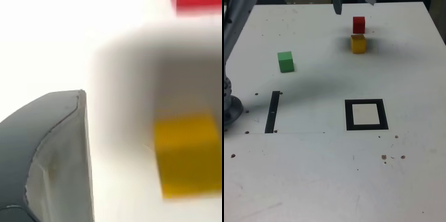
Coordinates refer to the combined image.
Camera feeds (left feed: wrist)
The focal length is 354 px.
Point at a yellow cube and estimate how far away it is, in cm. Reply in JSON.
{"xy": [188, 154], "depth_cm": 21.9}
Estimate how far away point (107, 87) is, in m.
0.246
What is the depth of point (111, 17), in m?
0.223
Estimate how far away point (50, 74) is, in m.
0.247
